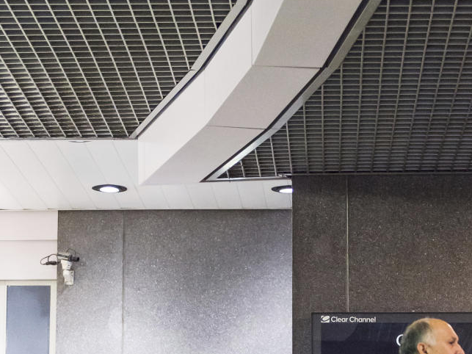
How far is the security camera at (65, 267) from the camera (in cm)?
845.3
